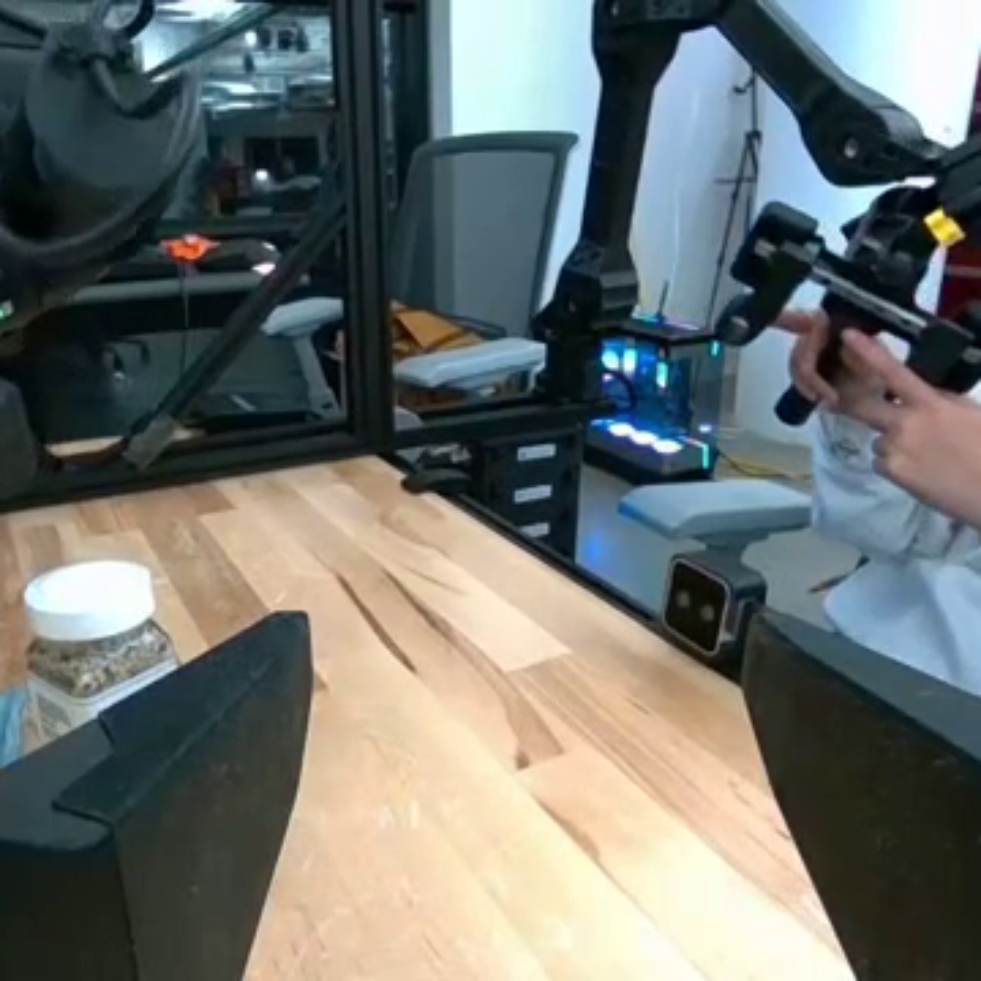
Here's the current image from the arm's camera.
In a vertically flipped version of this photo, is the white-lidded jar seen at x=102, y=652 on the right or left? left
Would lifting the white lid seen at x=88, y=600 straight up in the picture leave it on the left side of the image? yes
Would the centre of the photo get closer to the white lid seen at x=88, y=600 if the white lid seen at x=88, y=600 were nudged slightly rightward? yes
